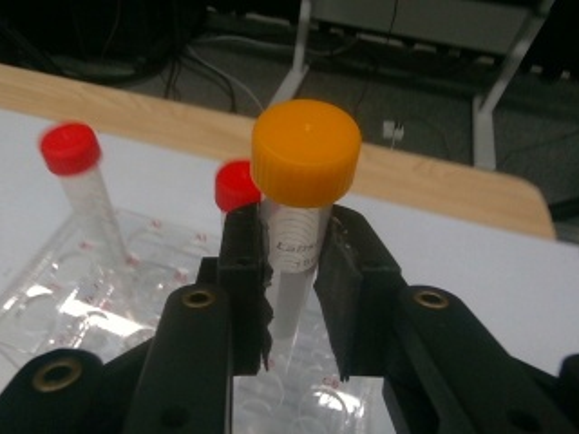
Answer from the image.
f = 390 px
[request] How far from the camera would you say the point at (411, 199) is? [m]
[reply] 0.356 m.
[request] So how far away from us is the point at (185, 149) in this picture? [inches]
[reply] 14.5 in.
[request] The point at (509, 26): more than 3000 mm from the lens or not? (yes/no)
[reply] No.
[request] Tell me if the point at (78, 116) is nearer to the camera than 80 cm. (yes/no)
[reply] Yes.
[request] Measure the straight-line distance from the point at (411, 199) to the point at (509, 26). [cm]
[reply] 137.4 cm.
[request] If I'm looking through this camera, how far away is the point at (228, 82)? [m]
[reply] 1.609 m.
